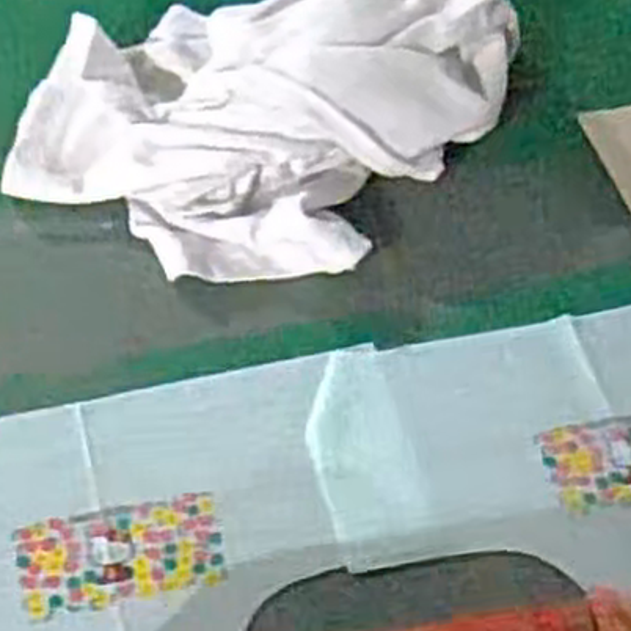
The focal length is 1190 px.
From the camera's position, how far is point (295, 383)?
2.090ft

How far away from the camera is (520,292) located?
0.706 meters

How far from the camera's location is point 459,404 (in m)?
0.634

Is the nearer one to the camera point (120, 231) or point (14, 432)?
point (14, 432)

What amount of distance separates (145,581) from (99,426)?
0.303ft

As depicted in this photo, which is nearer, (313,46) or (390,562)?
(390,562)

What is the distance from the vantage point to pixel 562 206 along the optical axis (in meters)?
0.729

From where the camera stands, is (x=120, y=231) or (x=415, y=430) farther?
(x=120, y=231)

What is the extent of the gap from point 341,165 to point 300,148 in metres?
0.029

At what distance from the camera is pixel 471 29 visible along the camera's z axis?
720 mm

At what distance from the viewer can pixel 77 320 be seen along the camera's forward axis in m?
0.746

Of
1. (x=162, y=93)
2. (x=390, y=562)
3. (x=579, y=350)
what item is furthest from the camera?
(x=162, y=93)

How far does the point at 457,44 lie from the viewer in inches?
28.07

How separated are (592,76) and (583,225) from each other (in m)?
0.159

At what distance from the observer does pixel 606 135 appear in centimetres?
75.0

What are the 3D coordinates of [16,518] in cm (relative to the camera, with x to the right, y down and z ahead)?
(-14.9, 10.2, 58.6)

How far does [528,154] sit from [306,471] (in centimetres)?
26.5

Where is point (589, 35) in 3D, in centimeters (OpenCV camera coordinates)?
(19.2, -19.6, 85.0)

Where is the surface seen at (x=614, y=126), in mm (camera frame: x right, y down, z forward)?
(186, -117, 752)

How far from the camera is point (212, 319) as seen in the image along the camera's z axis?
0.709 m

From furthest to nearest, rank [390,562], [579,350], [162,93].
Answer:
[162,93] > [579,350] > [390,562]

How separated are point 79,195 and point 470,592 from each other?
318 mm

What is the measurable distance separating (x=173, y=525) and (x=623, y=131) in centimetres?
37.7
